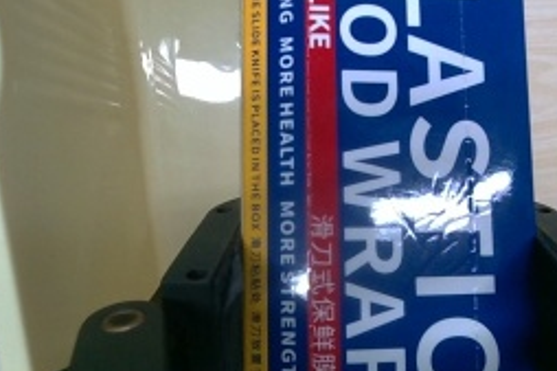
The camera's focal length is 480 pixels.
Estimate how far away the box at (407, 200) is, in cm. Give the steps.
True size ≈ 5.3 cm
Endpoints: (245, 201), (532, 200)
Size in pixels = √((532 − 245)² + (201 − 200)²) = 287 px
Depth = focal length × true size ÷ size in pixels = 480 × 5.3 ÷ 287 = 8.9 cm
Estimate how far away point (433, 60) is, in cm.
9.0
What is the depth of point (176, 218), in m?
0.300
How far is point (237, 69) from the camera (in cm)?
29.9
